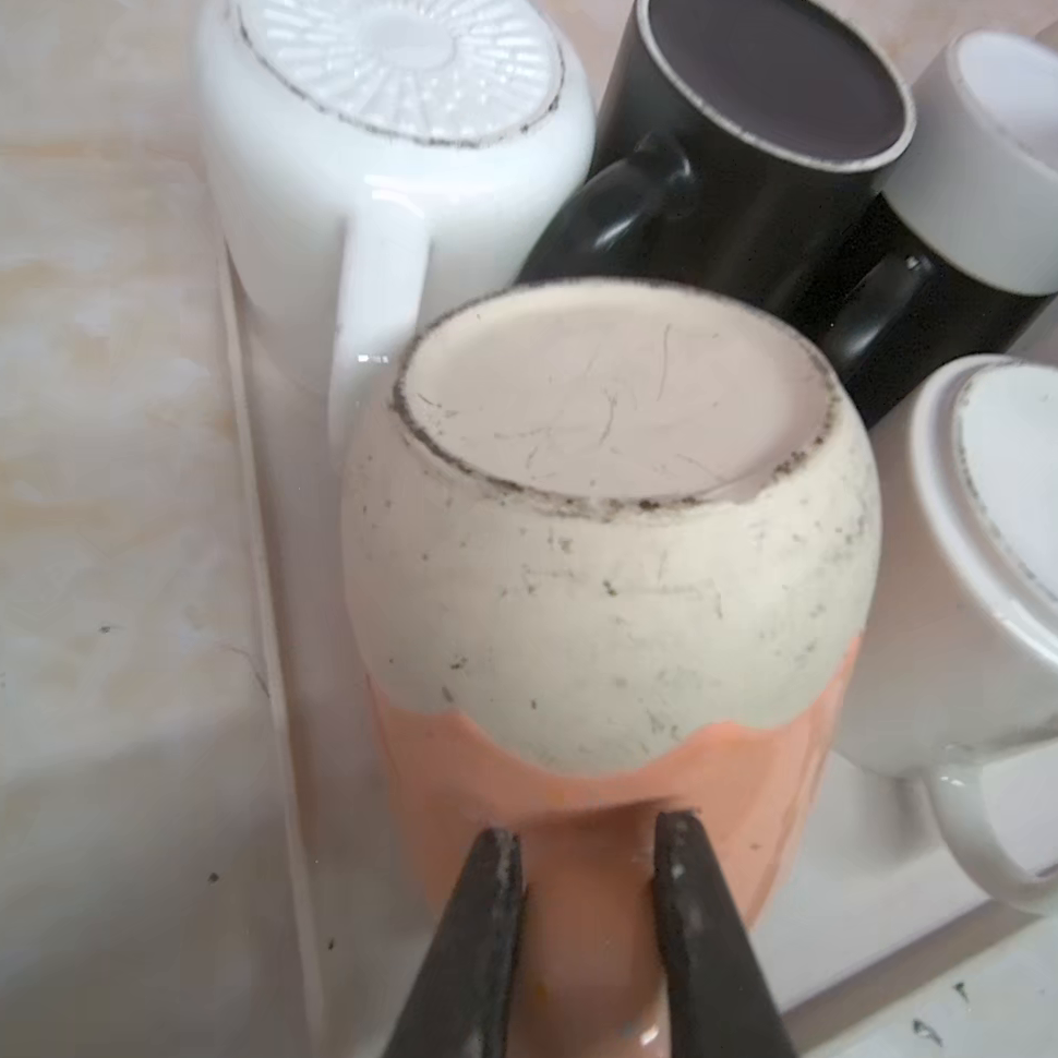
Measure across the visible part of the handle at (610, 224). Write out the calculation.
Physical size ~ 2.2 cm
Opposite edges: (575, 192), (644, 255)
Apparent size = sqrt((644 - 575)**2 + (255 - 192)**2) = 93 px
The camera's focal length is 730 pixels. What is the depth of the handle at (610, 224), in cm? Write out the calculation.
Distance from the camera = focal length * physical size / apparent size = 730 * 2.2 / 93 = 17.3 cm
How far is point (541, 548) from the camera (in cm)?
8.5
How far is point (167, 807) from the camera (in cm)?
16.0
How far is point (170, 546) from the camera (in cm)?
18.6
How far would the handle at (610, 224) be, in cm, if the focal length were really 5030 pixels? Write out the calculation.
Distance from the camera = focal length * physical size / apparent size = 5030 * 2.2 / 93 = 119.0 cm
